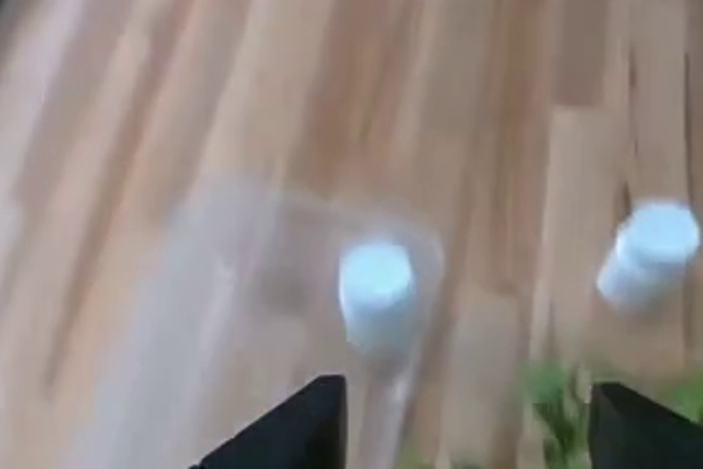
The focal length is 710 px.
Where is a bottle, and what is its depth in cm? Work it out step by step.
Position in the image: (655, 248)
Edges: (616, 239), (683, 275)
Span in pixels = √((683 - 616)² + (275 - 239)²) = 76 px
Actual span ≈ 3.9 cm
Distance = focal length · actual span / span in pixels = 710 · 3.9 / 76 = 36.4 cm
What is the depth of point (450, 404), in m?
0.403
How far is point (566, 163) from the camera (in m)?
0.466
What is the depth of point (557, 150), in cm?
47.0
